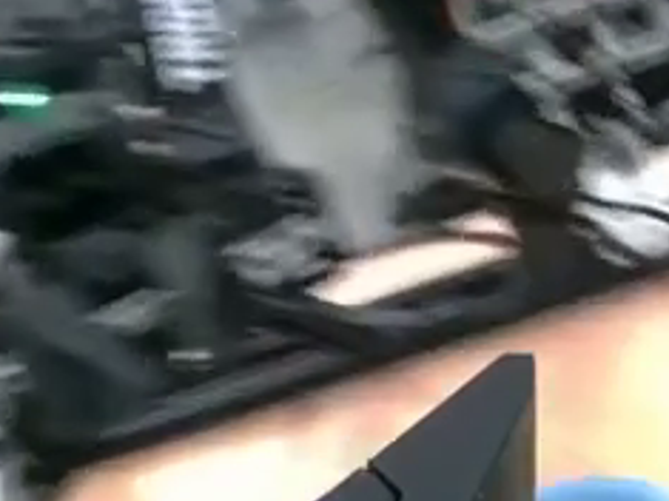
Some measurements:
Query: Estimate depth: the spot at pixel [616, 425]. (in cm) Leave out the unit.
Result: 46.3
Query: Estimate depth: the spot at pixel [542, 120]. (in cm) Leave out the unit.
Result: 54.2
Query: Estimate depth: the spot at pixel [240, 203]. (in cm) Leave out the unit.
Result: 40.5
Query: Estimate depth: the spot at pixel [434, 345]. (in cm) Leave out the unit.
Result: 60.6
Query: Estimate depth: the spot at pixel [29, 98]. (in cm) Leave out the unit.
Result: 42.2
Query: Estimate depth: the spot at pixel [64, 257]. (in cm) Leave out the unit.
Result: 39.0
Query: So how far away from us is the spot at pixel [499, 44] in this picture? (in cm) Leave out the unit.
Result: 211.0
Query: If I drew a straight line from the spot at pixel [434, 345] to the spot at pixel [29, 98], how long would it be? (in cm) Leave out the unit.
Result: 29.3
